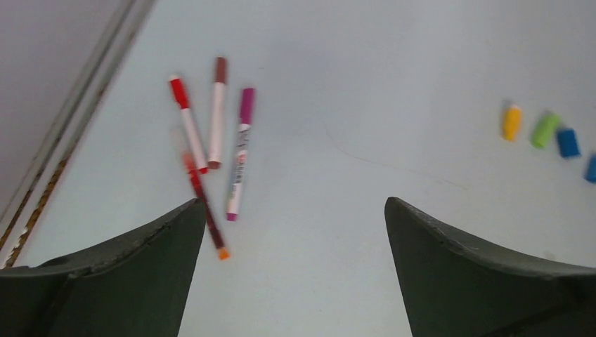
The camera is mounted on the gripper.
Is the blue pen cap at (566, 133) further left than the gripper is?
Answer: No
What distance is the blue pen cap at (566, 133) from the camera at in millimeters?
Answer: 331 millimetres
